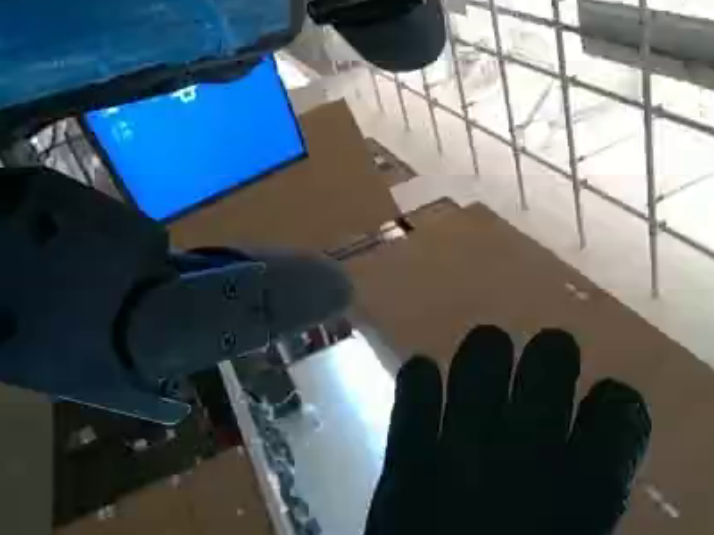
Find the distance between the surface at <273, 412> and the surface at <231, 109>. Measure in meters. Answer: around 2.26 m
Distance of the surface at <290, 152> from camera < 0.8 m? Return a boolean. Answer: false
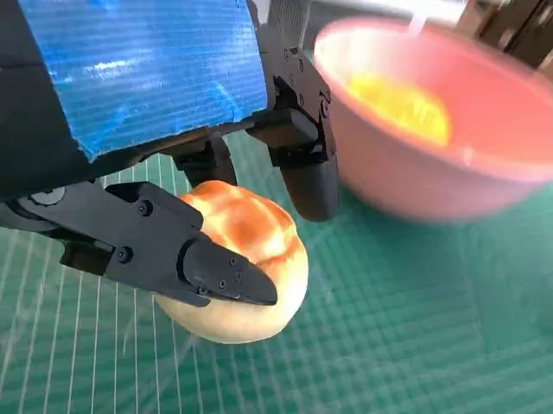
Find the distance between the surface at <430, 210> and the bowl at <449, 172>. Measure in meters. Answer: around 0.04 m
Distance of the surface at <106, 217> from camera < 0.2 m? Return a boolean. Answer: true
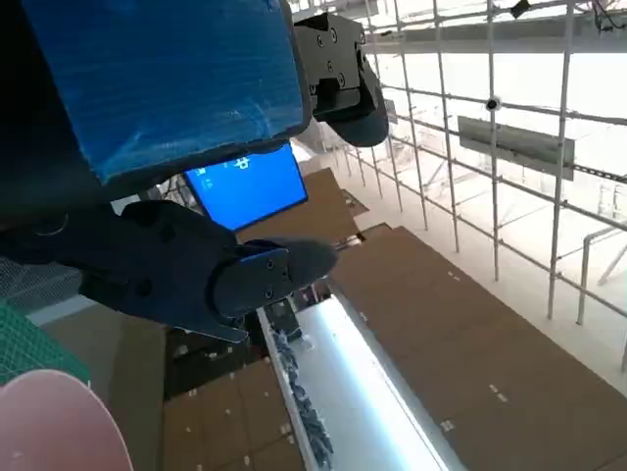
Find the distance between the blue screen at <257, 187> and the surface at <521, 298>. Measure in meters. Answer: around 2.64 m
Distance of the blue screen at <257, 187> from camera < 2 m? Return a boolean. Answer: true
